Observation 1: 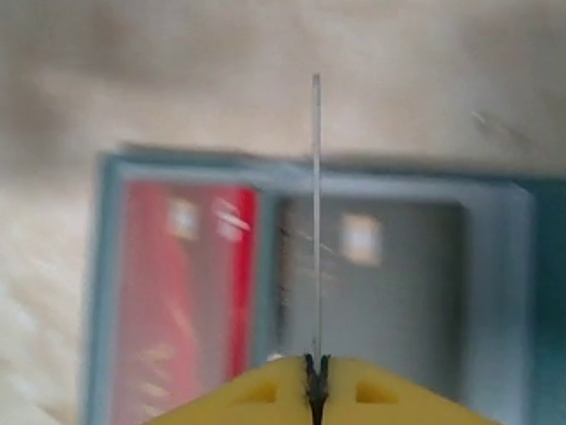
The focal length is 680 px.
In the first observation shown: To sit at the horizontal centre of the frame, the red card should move right.
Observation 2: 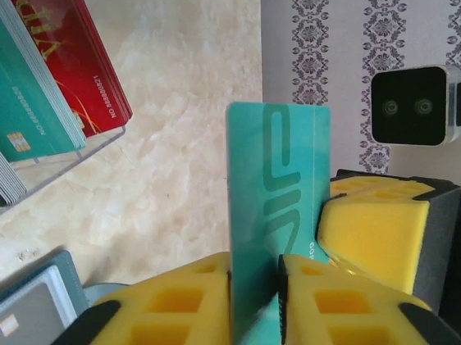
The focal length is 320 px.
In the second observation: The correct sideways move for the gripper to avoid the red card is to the right.
